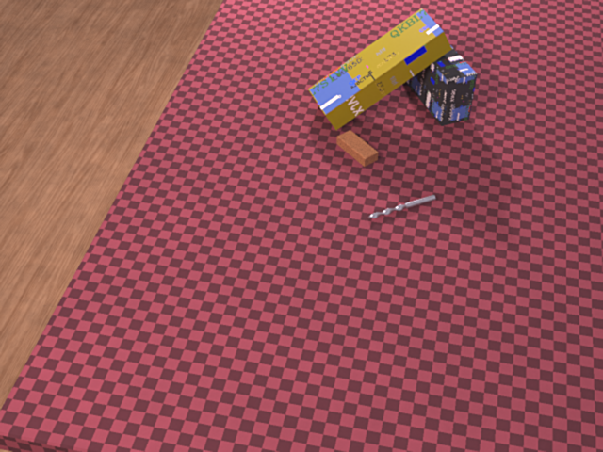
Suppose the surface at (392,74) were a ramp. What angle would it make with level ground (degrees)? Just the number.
89

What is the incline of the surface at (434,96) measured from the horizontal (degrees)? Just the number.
90

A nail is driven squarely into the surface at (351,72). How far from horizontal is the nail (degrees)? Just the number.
61

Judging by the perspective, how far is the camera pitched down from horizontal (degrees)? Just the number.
45

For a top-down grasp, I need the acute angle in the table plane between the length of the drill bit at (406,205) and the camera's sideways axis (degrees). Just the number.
23

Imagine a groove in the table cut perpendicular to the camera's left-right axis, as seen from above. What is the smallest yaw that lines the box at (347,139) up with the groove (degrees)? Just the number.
37

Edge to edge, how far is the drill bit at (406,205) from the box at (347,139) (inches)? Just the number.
2.9

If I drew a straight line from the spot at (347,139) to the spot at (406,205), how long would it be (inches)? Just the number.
4.6

